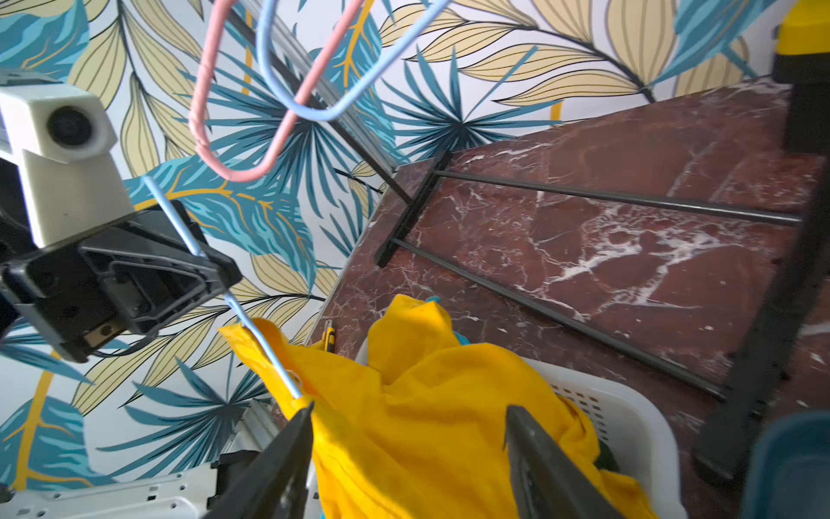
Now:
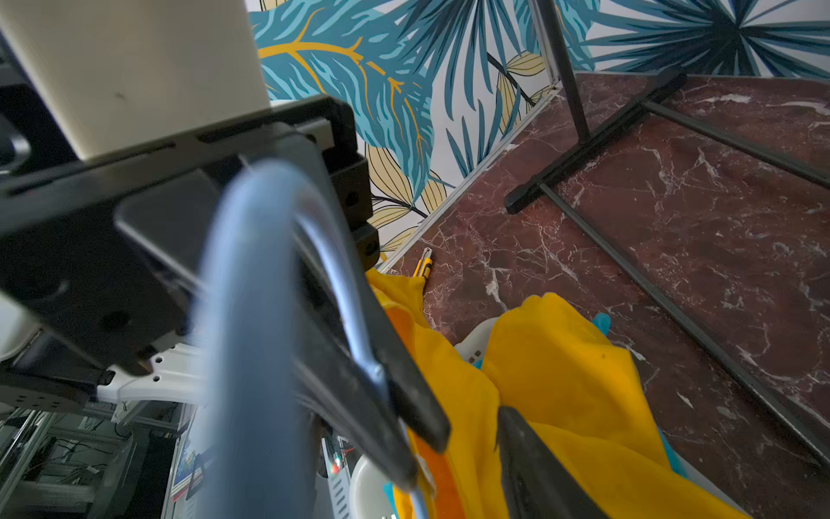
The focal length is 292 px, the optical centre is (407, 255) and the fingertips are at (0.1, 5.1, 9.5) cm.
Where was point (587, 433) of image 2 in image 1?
[424, 359]
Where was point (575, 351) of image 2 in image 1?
[408, 315]
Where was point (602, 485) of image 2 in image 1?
[432, 380]
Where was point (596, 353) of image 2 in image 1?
[417, 310]
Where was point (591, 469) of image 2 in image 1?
[427, 376]
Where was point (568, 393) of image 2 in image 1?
[413, 345]
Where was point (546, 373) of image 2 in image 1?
[400, 341]
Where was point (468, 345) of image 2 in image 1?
[360, 362]
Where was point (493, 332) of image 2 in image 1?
[369, 337]
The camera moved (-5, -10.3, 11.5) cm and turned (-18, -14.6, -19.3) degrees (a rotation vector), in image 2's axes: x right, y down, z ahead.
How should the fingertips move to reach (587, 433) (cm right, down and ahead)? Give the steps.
In image 1: (424, 359)
Lens distortion: small
With the camera's turn undone = (424, 359) rotated by (18, 14.6, 19.3) degrees = (477, 278)
Parallax in y = 278 - 433 = -155 px
Pixels from centre = 278 - 255 = 23 px
Depth = (focal length * move down - pixels from centre * move ahead) / parallax = (292 * (-10.3) - 23 * 11.5) / (-155) = (-3007.6 - 264.5) / (-155) = -3272.1 / (-155) = 21.1 cm
Right of the camera ≈ 13.0 cm
Down from the camera ≈ 12.0 cm
Offset = (right, down, depth) - fingertips = (13.0, 12.0, 21.1) - (0.1, 5.1, 9.5) = (12.9, 6.9, 11.6) cm
Between the fingers? no
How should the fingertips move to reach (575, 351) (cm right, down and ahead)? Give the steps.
In image 1: (408, 315)
Lens distortion: small
With the camera's turn undone = (408, 315) rotated by (18, 14.6, 19.3) degrees = (478, 234)
Parallax in y = 234 - 351 = -117 px
Pixels from centre = 234 - 255 = -21 px
Depth = (focal length * move down - pixels from centre * move ahead) / parallax = (292 * (-10.3) - (-21) * 11.5) / (-117) = (-3007.6 - (-241.5)) / (-117) = -2766.1 / (-117) = 23.6 cm
Right of the camera ≈ 13.6 cm
Down from the camera ≈ 7.3 cm
Offset = (right, down, depth) - fingertips = (13.6, 7.3, 23.6) - (0.1, 5.1, 9.5) = (13.5, 2.2, 14.1) cm
Between the fingers? no
